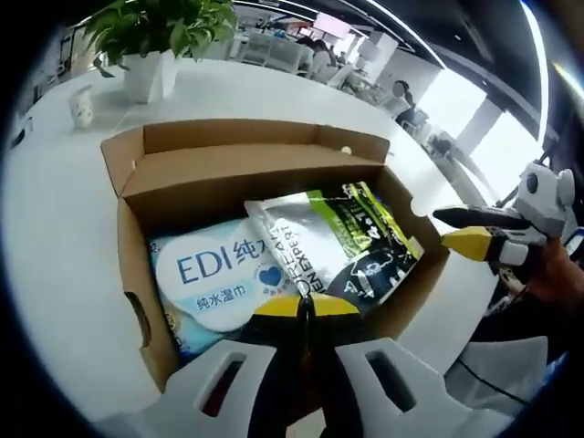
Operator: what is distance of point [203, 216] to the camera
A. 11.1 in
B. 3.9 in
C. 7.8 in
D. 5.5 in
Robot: D
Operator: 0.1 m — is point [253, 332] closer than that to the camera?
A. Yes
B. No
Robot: A
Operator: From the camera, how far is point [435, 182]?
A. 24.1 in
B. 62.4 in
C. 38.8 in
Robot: A
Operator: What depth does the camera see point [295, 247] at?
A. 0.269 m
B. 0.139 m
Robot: B
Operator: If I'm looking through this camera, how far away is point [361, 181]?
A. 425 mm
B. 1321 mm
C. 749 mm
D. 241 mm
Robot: D
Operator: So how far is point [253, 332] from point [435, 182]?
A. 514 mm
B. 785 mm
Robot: B
